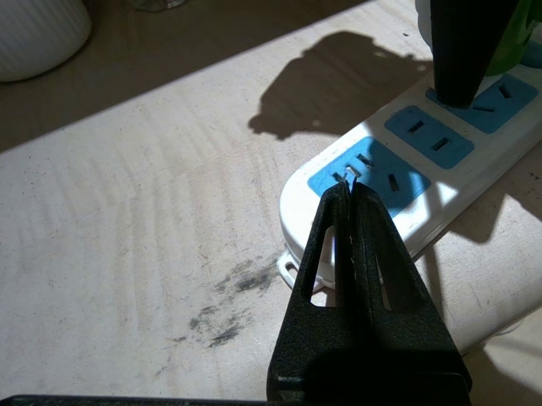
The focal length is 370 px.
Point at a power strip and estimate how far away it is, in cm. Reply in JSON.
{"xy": [428, 151], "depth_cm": 15.2}
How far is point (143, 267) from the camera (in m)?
0.177
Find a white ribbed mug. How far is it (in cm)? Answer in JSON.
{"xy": [19, 35], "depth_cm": 24.4}
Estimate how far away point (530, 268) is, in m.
0.161
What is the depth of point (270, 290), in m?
0.163
